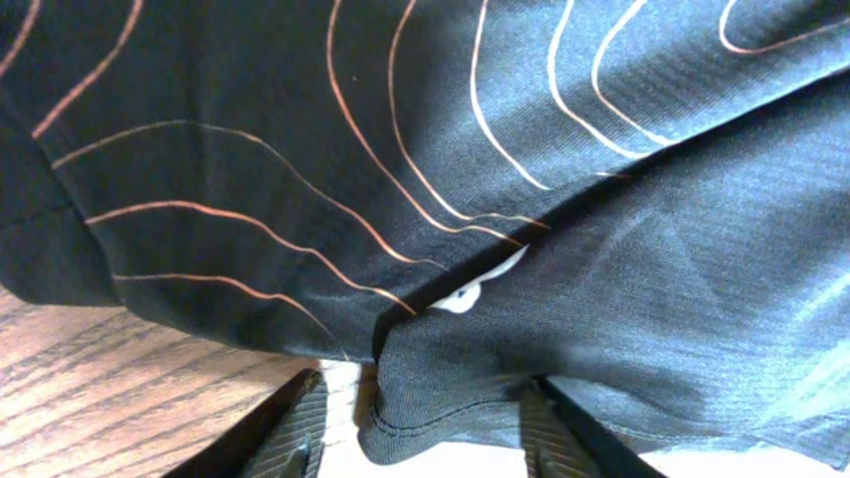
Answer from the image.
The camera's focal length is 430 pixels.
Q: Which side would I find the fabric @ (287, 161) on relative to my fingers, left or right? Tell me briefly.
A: From what I can see, left.
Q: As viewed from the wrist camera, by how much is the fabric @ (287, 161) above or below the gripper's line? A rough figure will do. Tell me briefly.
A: Estimate: 5 cm up.
